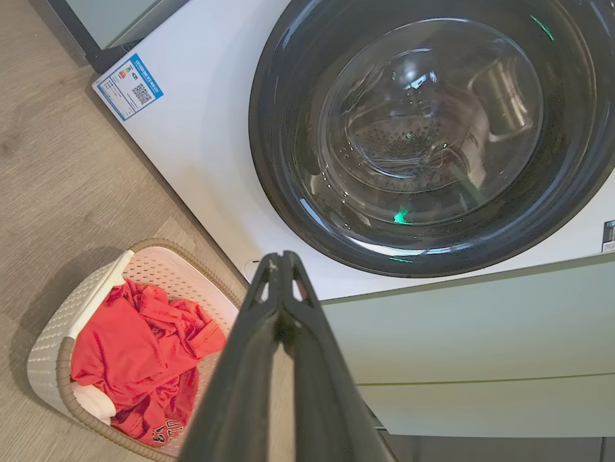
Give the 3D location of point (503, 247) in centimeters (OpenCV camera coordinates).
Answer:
(29.4, 2.4, 48.5)

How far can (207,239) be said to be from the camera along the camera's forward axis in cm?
68.9

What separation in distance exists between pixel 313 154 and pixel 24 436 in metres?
0.52

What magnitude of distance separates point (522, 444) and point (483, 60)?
4.449 feet

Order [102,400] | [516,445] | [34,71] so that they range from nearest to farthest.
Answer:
1. [102,400]
2. [34,71]
3. [516,445]

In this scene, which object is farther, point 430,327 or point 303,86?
point 430,327

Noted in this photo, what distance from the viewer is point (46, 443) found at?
0.36 metres

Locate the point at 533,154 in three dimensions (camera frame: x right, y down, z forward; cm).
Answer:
(29.3, -9.9, 41.3)

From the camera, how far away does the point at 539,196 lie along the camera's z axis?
1.418 feet

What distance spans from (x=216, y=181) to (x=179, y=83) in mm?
173

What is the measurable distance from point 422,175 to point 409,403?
86.9 cm

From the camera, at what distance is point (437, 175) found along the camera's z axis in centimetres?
49.1

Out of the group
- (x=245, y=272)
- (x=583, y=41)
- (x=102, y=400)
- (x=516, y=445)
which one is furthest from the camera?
(x=516, y=445)

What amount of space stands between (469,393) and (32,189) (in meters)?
1.13

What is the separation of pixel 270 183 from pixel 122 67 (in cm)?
29.4

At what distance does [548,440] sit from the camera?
1098 millimetres

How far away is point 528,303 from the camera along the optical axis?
0.63m

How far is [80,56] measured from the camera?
0.52 meters

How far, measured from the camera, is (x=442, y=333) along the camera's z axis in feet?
2.45

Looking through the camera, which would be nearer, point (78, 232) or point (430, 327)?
point (78, 232)

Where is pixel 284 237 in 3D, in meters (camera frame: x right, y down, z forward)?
(-0.046, 0.012, 0.614)

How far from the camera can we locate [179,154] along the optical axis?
54.4 cm

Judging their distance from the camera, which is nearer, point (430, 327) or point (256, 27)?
point (256, 27)
